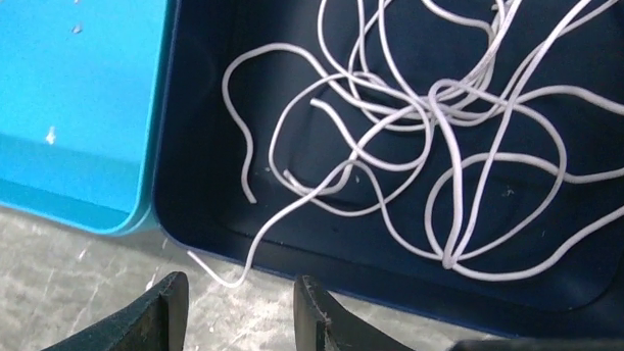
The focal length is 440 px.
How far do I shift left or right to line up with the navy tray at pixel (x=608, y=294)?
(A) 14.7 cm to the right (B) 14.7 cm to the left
A
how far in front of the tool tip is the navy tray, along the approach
1.3 cm
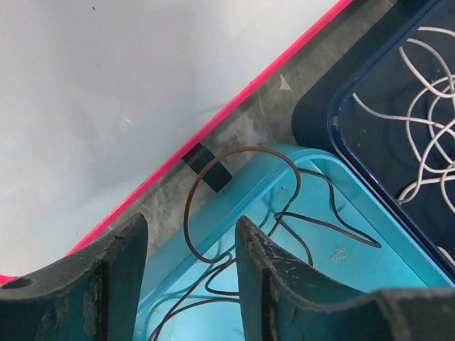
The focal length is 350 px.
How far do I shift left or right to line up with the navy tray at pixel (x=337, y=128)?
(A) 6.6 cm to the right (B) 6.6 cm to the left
A
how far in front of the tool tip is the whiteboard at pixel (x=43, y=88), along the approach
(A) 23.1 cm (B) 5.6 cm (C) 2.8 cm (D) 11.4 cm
C
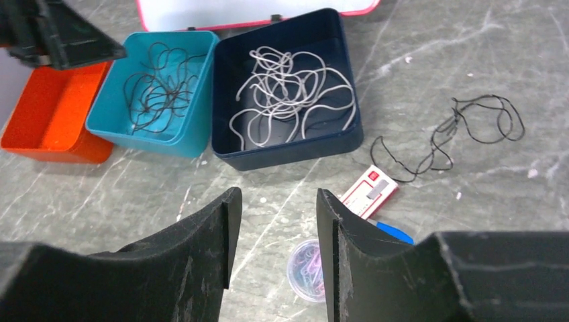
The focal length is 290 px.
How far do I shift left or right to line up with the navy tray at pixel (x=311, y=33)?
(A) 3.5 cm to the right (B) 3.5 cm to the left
A
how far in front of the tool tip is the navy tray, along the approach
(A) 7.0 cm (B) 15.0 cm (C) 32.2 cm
C
